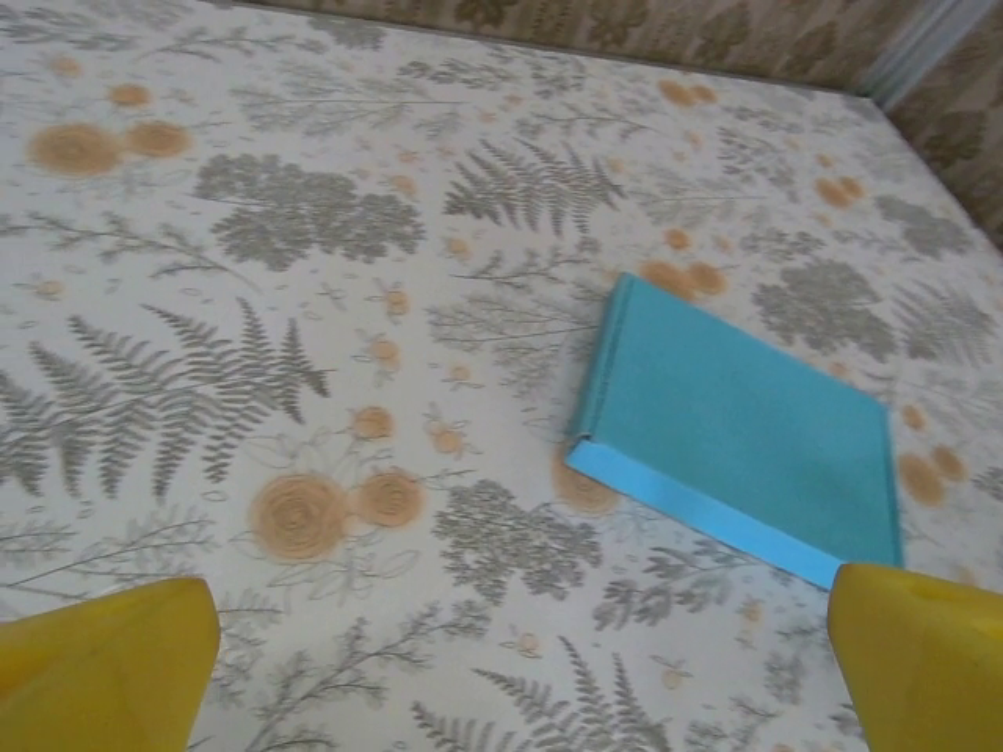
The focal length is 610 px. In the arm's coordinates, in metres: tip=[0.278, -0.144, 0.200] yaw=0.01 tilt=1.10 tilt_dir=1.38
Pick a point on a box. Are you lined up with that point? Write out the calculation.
Box: pixel (706, 423)
Going straight down, the gripper lands at: (351, 722)
Gap right in the picture ≈ 0.170 m
Gap up in the picture ≈ 0.147 m
Picture right, in the arm's axes = (cos(yaw), sin(yaw)) = (cos(0.01), sin(0.01)) = (1.000, 0.010)
Picture up, in the arm's axes = (-sin(yaw), cos(yaw)) = (-0.010, 1.000)
Move = gap right · picture right + gap up · picture up = 0.170 · (1.000, 0.010) + 0.147 · (-0.010, 1.000) = (0.169, 0.149) m
Goal = tip + move = (0.278, -0.144) + (0.169, 0.149) = (0.447, 0.005) m
Length of the move = √(0.169² + 0.149²) = 0.225 m
Lined up (within 0.02 m)? 0.225 ≥ 0.02, so no
